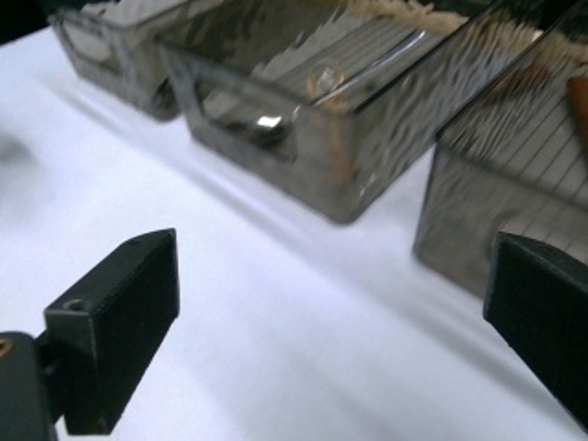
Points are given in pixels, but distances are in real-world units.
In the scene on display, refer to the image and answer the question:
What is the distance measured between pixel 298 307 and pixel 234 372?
0.141 ft

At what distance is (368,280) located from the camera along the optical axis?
8.08 inches

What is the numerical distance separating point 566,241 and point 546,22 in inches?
10.74

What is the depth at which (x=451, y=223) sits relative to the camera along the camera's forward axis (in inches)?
6.78

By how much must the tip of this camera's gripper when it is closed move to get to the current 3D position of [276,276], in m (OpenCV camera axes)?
(-0.017, 0.021, 0.100)

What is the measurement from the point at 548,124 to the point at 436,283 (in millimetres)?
155

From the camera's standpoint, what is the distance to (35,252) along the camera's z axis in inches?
9.52

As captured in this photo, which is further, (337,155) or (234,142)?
(234,142)

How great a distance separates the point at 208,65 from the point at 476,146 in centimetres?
14.8

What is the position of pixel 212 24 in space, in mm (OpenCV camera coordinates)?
(-56, -134, 272)

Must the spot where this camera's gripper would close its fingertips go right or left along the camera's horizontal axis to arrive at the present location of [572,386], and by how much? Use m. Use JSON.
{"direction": "right", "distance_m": 0.042}

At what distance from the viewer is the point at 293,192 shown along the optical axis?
0.241 meters

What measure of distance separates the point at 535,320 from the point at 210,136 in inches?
9.22

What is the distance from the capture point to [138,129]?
0.317 metres

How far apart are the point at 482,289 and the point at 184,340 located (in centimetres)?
14.4

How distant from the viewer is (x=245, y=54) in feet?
1.001

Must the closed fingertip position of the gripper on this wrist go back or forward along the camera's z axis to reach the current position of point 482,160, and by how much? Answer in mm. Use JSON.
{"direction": "forward", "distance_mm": 33}

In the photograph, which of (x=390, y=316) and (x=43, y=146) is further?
(x=43, y=146)

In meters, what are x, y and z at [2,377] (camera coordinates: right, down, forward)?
(-0.040, 0.022, 0.054)

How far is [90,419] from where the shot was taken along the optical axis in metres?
0.065

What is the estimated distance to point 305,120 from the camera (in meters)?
0.190

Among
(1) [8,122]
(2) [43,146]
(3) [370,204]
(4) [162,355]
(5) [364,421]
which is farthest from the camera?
(1) [8,122]

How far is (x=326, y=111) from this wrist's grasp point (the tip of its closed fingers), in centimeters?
8.7

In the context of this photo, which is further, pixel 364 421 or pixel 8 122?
pixel 8 122

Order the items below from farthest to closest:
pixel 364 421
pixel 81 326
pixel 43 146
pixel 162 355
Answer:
pixel 43 146, pixel 162 355, pixel 364 421, pixel 81 326

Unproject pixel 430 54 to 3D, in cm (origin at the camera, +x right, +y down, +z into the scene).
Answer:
(6.9, -8.4, 20.1)

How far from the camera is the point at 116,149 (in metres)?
0.302
